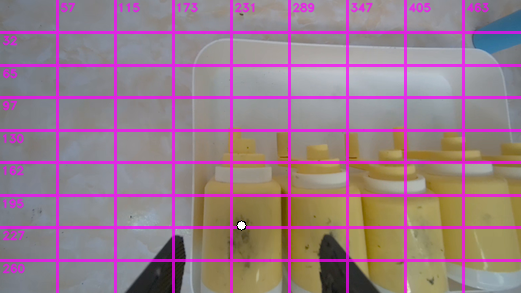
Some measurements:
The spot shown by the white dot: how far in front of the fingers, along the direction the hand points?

0.7 inches

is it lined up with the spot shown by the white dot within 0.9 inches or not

yes

